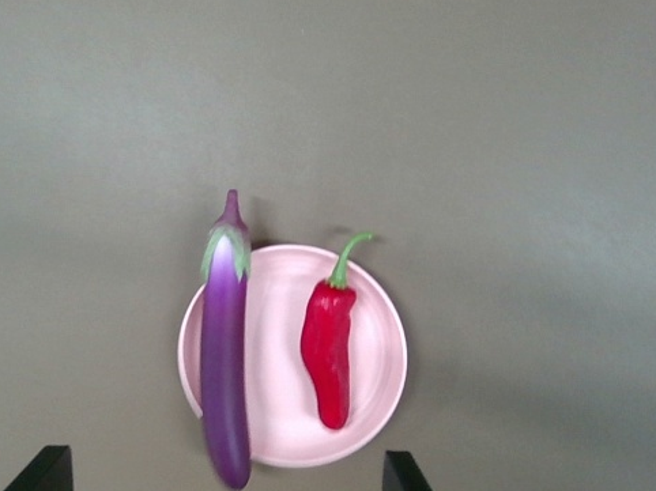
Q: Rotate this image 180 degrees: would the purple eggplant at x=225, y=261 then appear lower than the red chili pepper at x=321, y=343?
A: Yes
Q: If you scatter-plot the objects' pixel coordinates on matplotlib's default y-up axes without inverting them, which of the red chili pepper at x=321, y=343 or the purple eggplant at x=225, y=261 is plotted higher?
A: The red chili pepper
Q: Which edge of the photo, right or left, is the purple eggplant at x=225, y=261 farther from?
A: Right
